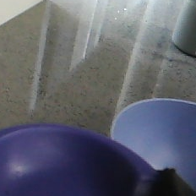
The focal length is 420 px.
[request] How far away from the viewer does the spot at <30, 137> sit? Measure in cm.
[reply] 12.3
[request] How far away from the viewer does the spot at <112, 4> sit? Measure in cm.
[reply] 78.0
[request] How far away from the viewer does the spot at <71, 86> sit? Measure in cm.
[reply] 52.1
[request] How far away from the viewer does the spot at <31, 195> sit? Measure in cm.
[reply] 11.4
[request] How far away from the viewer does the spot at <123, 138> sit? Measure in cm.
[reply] 39.4
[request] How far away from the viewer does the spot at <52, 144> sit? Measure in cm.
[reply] 12.5
